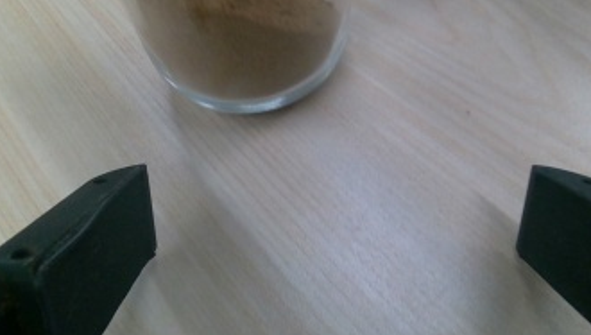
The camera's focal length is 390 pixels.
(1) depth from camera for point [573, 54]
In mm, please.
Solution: Point [573, 54] is at a depth of 76 mm.
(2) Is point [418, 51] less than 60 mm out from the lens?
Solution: No.
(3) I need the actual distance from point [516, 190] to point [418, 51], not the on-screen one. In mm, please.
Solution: The Euclidean distance from point [516, 190] to point [418, 51] measures 33 mm.
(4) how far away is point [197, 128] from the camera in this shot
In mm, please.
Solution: The picture puts point [197, 128] at a depth of 70 mm.
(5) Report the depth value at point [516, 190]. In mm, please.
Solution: Seen from the camera, point [516, 190] lies at a depth of 63 mm.
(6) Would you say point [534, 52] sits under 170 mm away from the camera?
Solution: Yes.
